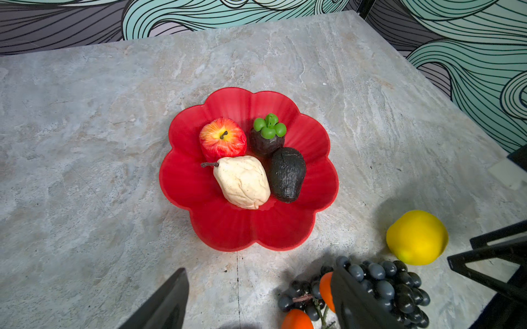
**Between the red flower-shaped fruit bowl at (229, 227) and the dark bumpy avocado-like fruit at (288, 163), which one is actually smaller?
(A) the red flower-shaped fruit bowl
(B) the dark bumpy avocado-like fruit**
B

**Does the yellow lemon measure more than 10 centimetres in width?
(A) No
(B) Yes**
A

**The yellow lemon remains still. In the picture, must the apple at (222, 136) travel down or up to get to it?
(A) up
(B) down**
B

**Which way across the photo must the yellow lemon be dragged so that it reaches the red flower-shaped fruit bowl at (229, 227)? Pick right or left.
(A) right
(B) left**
B

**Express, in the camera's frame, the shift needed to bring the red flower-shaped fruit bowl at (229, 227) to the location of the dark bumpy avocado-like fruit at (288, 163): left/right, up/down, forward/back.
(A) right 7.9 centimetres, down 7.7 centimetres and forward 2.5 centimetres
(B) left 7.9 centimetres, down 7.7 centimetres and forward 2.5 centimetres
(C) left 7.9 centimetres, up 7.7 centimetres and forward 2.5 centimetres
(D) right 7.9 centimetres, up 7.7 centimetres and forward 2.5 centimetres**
D

